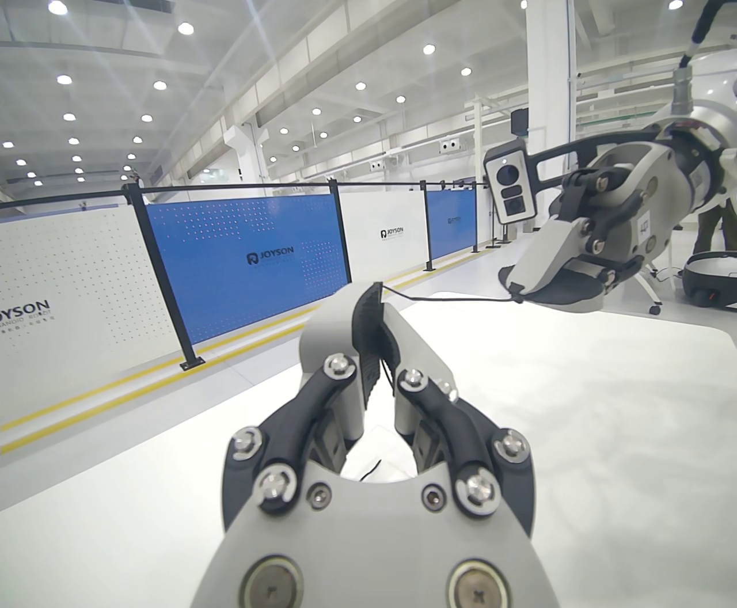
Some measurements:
In this image, the depth of the point at x=100, y=337 is roughly 5.0 feet.
In the real scene, the point at x=635, y=483 and the point at x=84, y=96 are separated by 20.4 feet, point to point.
The actual distance between the point at x=272, y=19 and the point at x=137, y=535 is close to 16.4 feet.
The estimated distance from the point at x=100, y=337 to the point at x=334, y=402 is 7.1 feet.
The point at x=84, y=96 sits 11.3 feet from the camera.
